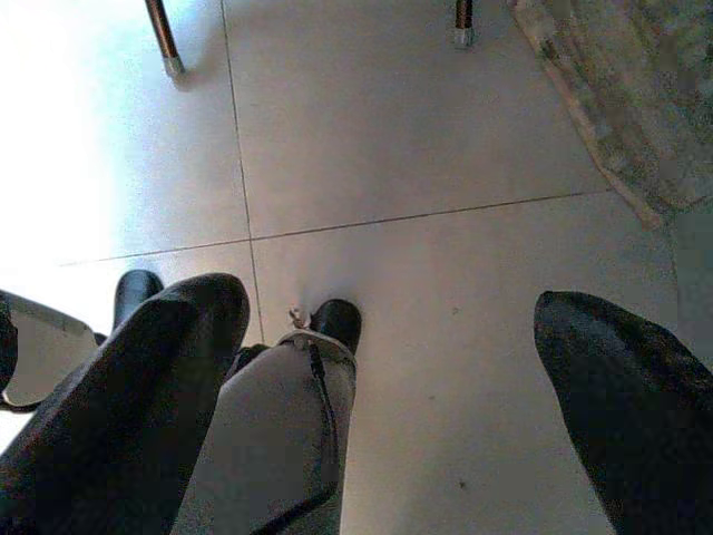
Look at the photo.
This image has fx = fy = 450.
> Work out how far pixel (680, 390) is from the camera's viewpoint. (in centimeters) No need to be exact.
about 6 cm
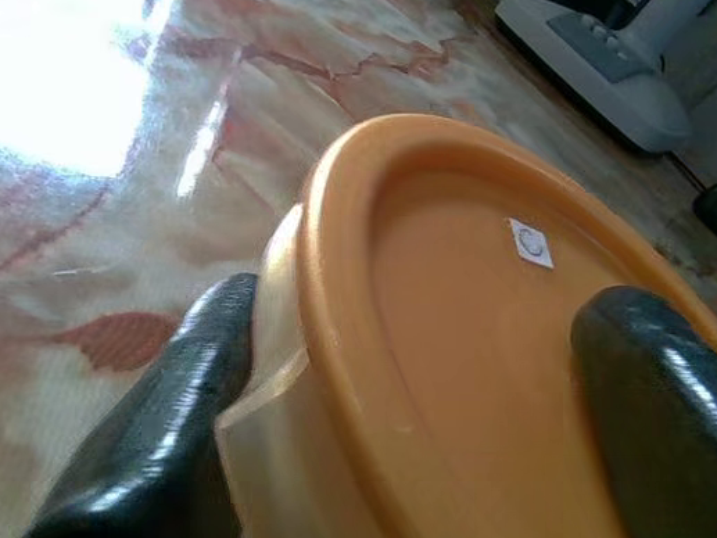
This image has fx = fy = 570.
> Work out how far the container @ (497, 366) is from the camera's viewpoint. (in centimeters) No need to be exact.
about 10 cm
